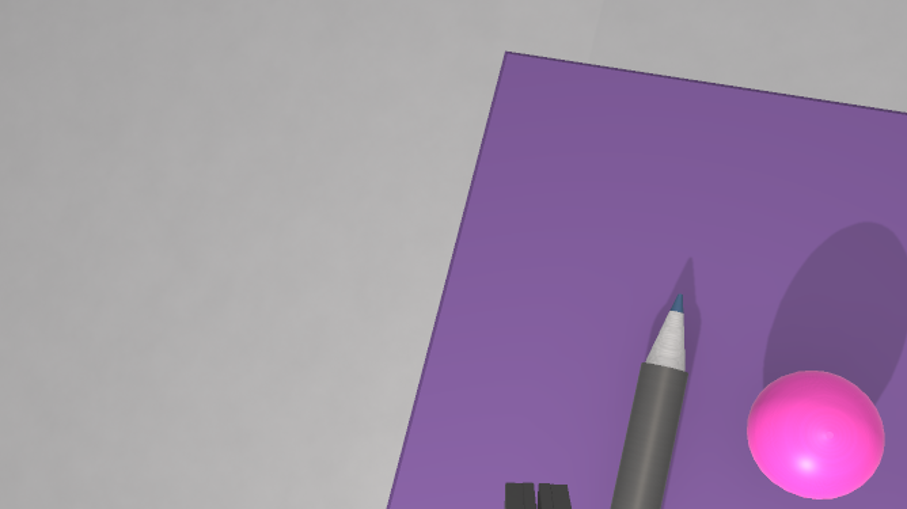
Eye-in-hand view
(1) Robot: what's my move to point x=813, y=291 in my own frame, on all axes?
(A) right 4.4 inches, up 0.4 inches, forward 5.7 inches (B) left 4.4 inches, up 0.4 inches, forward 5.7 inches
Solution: (A)
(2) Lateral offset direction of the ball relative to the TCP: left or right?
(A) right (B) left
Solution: (A)
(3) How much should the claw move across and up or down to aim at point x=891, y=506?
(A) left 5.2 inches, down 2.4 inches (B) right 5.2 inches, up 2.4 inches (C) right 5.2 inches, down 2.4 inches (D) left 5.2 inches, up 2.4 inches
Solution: (C)
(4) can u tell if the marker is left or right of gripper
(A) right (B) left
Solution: (A)
